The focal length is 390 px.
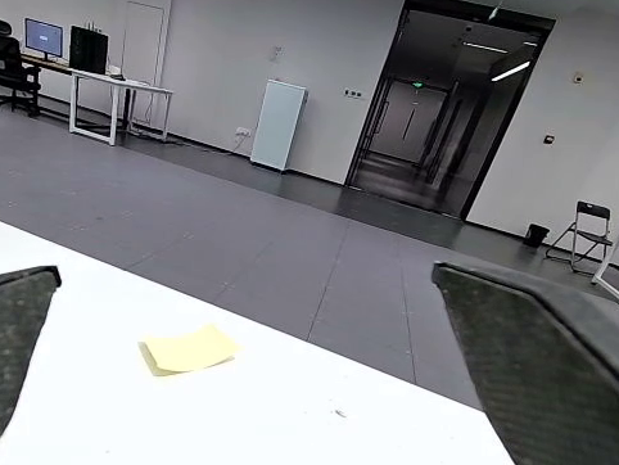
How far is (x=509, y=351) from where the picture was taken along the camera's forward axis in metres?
0.07

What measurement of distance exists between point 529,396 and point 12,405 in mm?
98

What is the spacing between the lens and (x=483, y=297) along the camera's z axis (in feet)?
0.27

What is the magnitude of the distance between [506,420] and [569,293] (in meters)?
0.03

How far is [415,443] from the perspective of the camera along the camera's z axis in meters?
0.36

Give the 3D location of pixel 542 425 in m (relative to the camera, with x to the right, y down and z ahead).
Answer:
(0.039, 0.032, 0.067)

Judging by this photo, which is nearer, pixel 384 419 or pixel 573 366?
pixel 573 366

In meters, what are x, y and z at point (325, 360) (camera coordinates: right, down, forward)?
(0.018, 0.146, 0.437)

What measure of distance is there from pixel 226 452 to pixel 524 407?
0.28m

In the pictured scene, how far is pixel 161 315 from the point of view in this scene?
1.386ft

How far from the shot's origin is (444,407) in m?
0.43

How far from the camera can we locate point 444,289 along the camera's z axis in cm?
9.4

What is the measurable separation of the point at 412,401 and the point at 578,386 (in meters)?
0.40

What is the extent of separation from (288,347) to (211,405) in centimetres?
13.3

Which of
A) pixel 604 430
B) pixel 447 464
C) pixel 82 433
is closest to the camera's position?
pixel 604 430

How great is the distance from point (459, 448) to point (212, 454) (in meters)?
0.24

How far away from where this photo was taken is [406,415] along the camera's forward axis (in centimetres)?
39.4

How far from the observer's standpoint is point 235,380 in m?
0.36

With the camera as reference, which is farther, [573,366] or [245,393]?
[245,393]

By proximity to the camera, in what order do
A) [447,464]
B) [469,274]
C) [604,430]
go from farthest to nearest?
[447,464], [469,274], [604,430]

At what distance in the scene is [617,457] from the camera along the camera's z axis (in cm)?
5.6

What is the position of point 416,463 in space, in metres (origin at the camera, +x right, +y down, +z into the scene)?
(0.094, 0.203, 0.338)

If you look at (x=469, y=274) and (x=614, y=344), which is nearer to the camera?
(x=614, y=344)
